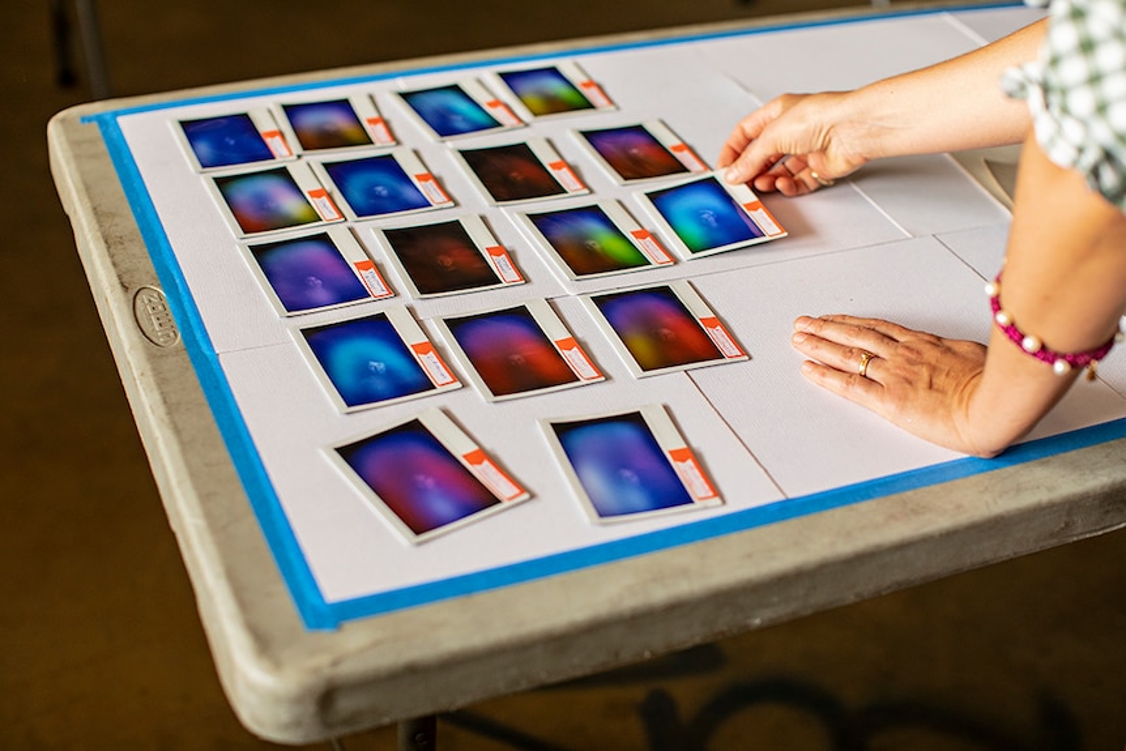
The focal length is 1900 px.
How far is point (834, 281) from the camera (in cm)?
141.0
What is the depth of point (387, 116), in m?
1.569
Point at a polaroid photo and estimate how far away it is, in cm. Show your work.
Position in the image: (425, 477)
Endpoints: (325, 451), (527, 498)
Span in the image = √((527 - 325)² + (498 - 451)²) = 207 px
Actual span ≈ 13.0 cm
Distance from the camera = focal length · actual span / span in the image = 1900 · 13.0 / 207 = 119.3 cm
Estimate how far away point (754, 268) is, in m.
1.420
